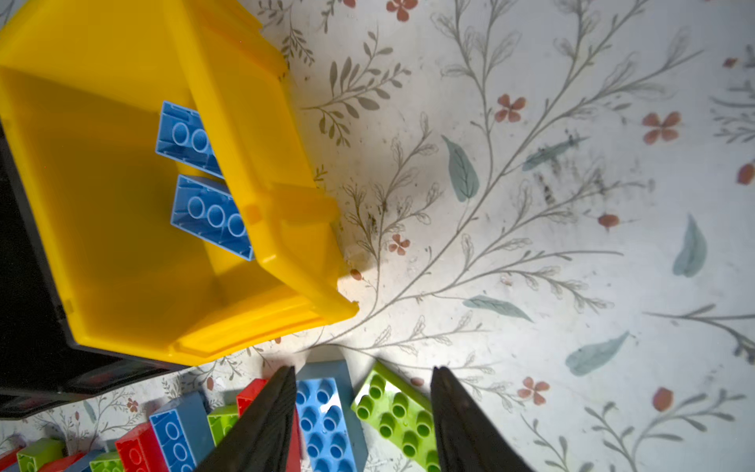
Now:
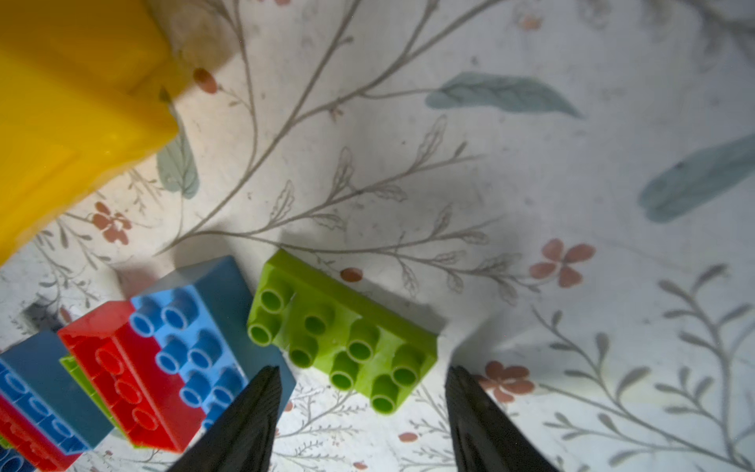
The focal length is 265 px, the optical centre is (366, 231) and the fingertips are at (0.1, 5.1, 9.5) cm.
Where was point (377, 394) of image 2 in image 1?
[429, 462]
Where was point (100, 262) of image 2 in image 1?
[254, 351]
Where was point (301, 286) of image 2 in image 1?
[389, 385]
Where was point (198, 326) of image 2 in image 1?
[331, 403]
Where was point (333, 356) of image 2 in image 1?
[403, 433]
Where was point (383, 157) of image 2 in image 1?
[441, 323]
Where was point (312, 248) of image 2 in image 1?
[396, 362]
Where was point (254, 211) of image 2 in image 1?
[366, 337]
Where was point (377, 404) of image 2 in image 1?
[430, 470]
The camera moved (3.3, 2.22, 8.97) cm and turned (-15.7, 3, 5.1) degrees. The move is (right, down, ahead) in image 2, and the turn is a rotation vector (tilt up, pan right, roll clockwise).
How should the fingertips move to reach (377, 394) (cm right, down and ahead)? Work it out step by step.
Same point in image 1: (429, 462)
Lens distortion: small, but non-square pixels can throw off triangulation
Depth by eye ≈ 9.0 cm
Right of the camera ≈ 0.4 cm
Down from the camera ≈ 5.2 cm
From the fingertips = (right, down, depth) - fingertips = (0.4, 5.2, 9.0) - (0.1, 5.1, 9.5) = (0.3, 0.1, -0.5) cm
If I closed now, would that point be between the fingertips? yes
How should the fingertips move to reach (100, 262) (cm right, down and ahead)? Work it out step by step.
Same point in image 1: (254, 351)
Lens distortion: small
Corrected for the turn = (254, 351) rotated by (15.7, -3, -5.1) degrees = (255, 282)
Parallax in x = 255 - 100 = 155 px
Pixels from centre = 255 - 366 = -111 px
Depth = (focal length × move right - pixels from centre × move ahead) / parallax = (265 × 3.3 - (-111) × 8.97) / 155 = (874.5 - (-995.67)) / 155 = 1870.17 / 155 = 12.1 cm
Right of the camera = (x - centre x) × depth / focal length = (100 - 366) × 12.1 / 265 = -12.1 cm
Down from the camera = (y - centre y) × depth / focal length = (262 - 231) × 12.1 / 265 = 1.4 cm
From the fingertips = (right, down, depth) - fingertips = (-12.1, 1.4, 12.1) - (0.1, 5.1, 9.5) = (-12.2, -3.7, 2.6) cm
If I closed now, would that point be between the fingertips? no
